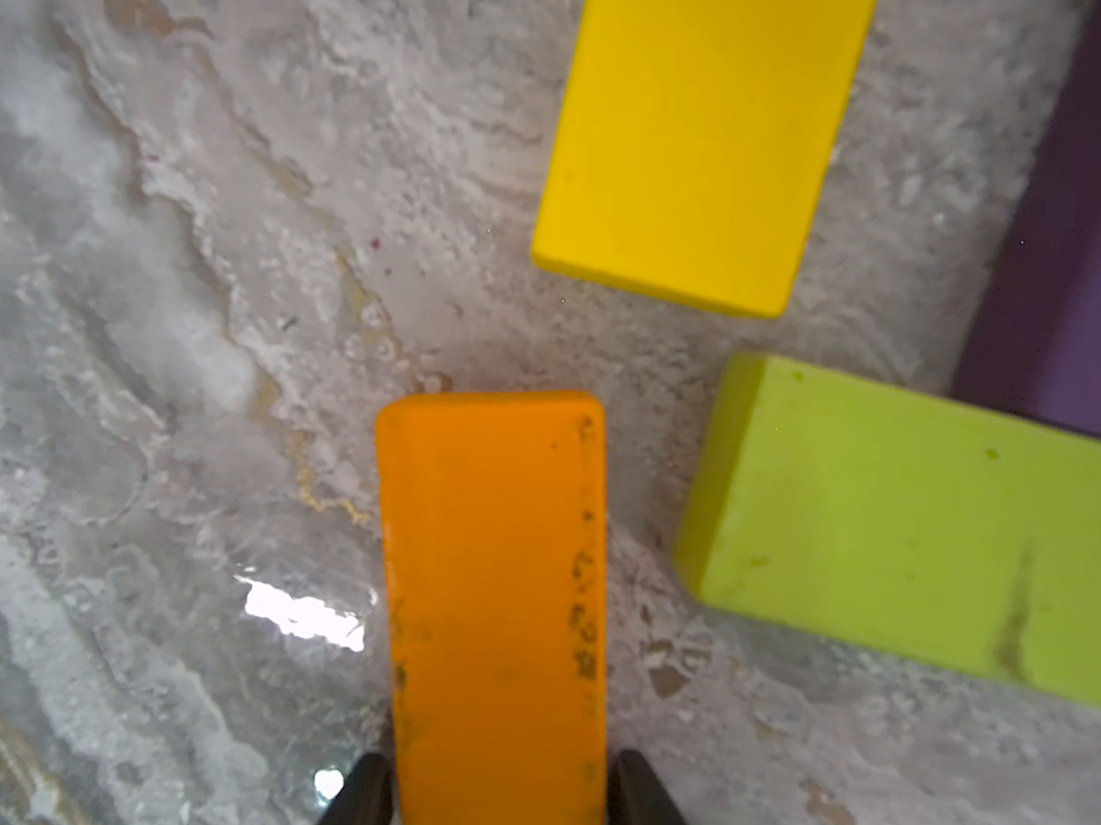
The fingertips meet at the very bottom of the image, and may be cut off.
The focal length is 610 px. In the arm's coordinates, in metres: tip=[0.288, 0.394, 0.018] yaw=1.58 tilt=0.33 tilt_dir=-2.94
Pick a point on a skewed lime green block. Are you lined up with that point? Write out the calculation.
Skewed lime green block: pixel (962, 536)
Where the gripper would land: (497, 790)
Offset right in the image ≈ 0.056 m
Offset up in the image ≈ 0.042 m
Image right, in the arm's axes = (cos(yaw), sin(yaw)) = (cos(1.58), sin(1.58)) = (-0.009, 1.000)
Image up, in the arm's axes = (-sin(yaw), cos(yaw)) = (-1.000, -0.009)
Move = offset right × image right + offset up × image up = 0.056 × (-0.009, 1.000) + 0.042 × (-1.000, -0.009) = (-0.043, 0.056) m
New position = tip + move = (0.288, 0.394) + (-0.043, 0.056) = (0.245, 0.450) m
Length of the move = √((-0.043)² + 0.056²) = 0.071 m
Lined up (within 0.02 m)? 0.071 ≥ 0.02, so no
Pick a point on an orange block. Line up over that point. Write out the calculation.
Orange block: pixel (490, 465)
Where the gripper would land: (497, 790)
Offset right in the image ≈ -0.001 m
Offset up in the image ≈ 0.050 m
Image right, in the arm's axes = (cos(yaw), sin(yaw)) = (cos(1.58), sin(1.58)) = (-0.009, 1.000)
Image up, in the arm's axes = (-sin(yaw), cos(yaw)) = (-1.000, -0.009)
Move = offset right × image right + offset up × image up = -0.001 × (-0.009, 1.000) + 0.050 × (-1.000, -0.009) = (-0.050, -0.001) m
New position = tip + move = (0.288, 0.394) + (-0.050, -0.001) = (0.238, 0.393) m
Length of the move = √((-0.050)² + (-0.001)²) = 0.050 m
Already lined up (within 0.02 m)? 0.050 ≥ 0.02, so no
